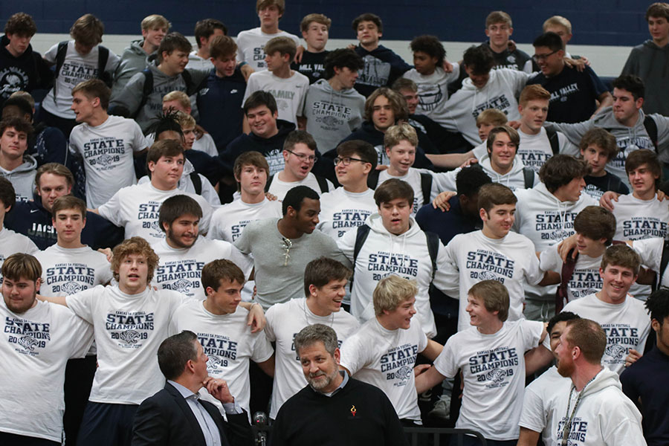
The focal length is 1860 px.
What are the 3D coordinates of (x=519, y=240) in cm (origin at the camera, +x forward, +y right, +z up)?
(1354, 135, -13)

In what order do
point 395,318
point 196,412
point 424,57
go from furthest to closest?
point 424,57 > point 395,318 > point 196,412

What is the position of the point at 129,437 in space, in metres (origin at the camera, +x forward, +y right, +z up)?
(11.70, -1.29, -1.35)

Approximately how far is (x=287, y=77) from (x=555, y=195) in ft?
15.3

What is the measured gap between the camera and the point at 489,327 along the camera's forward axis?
39.9 ft

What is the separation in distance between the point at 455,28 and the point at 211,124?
6.70 metres

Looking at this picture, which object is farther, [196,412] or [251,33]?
[251,33]

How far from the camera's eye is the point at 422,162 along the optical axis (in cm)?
1644

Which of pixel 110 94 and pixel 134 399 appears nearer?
pixel 134 399

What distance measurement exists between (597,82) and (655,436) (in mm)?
8307

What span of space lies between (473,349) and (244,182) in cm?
299

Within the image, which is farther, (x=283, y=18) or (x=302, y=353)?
(x=283, y=18)

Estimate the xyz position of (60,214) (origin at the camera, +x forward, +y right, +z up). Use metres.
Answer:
(12.98, -1.92, 0.06)

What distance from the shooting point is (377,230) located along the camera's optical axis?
1328 centimetres

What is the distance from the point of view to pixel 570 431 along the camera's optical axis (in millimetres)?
10367

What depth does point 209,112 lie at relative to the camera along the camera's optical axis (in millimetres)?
18531

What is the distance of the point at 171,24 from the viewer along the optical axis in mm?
24047

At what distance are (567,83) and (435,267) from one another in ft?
20.4

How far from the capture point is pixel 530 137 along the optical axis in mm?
17219

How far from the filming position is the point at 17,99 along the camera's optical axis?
16469 millimetres

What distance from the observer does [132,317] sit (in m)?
12.1

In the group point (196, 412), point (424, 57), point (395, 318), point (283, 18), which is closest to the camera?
point (196, 412)

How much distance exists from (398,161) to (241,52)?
6.10 meters
